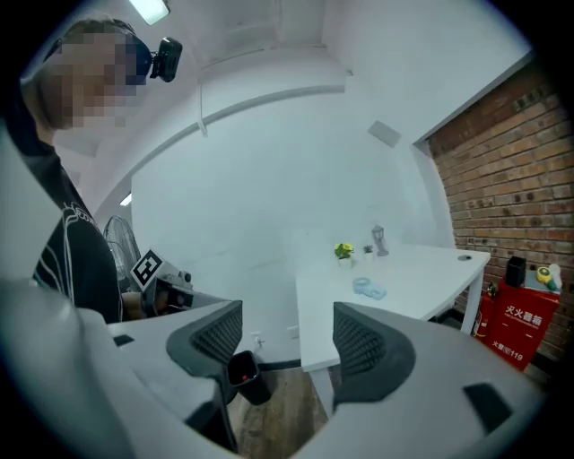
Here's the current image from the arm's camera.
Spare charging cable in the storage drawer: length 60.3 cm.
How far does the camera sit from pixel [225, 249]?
Approximately 84.5 centimeters.

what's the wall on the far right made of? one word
Brick

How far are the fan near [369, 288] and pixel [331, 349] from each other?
Around 25.2 centimeters, point to point.

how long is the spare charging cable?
The spare charging cable is 60.3 cm long.

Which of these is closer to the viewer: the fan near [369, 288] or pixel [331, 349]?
pixel [331, 349]

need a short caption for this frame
A gripper's view of a room with a person on the left and a white table holding a few small items.

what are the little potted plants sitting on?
They're sitting on a white table.

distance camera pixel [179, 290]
16.9 centimeters from the camera.

